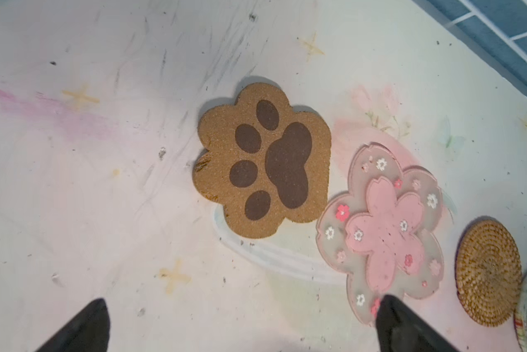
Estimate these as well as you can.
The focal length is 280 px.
Must the end effector translate rightward to align with the tan paw-shaped coaster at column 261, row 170? Return a boolean.
True
Approach-axis distance from fingertips to the tan paw-shaped coaster, please. Roughly is fine. Reply in plain English.
The approach-axis offset between the TCP and the tan paw-shaped coaster is 5 inches.
